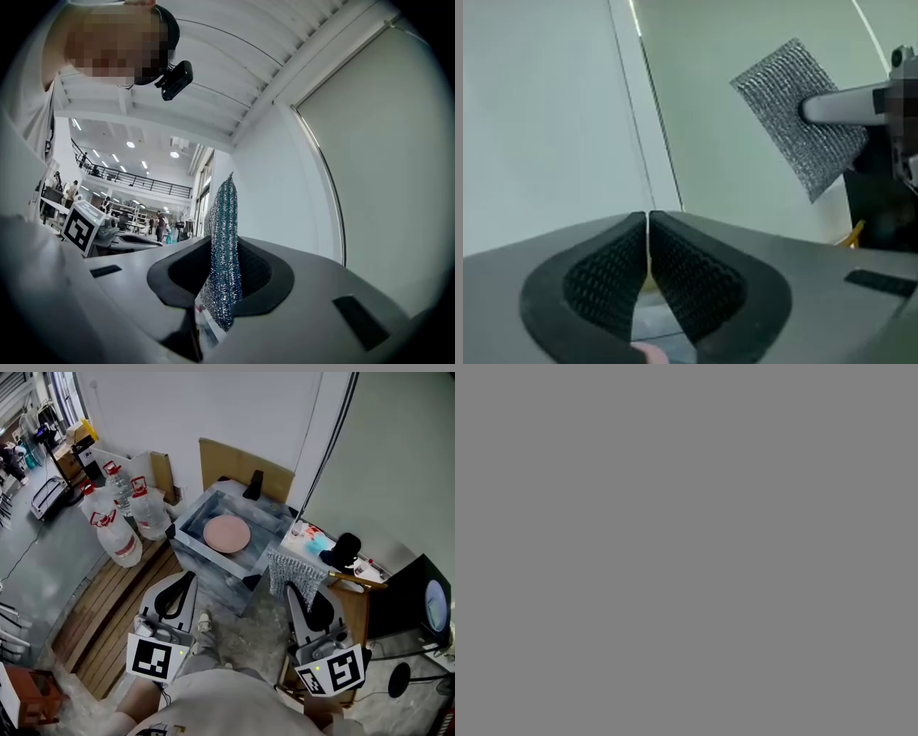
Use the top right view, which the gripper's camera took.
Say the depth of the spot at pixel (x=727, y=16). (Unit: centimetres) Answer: 102.0 centimetres, roughly.
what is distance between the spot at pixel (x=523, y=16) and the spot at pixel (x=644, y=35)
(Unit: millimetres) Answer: About 643 millimetres apart.
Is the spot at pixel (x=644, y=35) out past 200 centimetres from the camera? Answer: no
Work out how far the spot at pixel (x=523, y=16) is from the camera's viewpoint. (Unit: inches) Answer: The camera is 25.8 inches from the spot at pixel (x=523, y=16).
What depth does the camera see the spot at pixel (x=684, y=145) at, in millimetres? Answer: Maybe 1051 millimetres.
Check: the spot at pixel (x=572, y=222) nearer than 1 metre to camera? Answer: yes
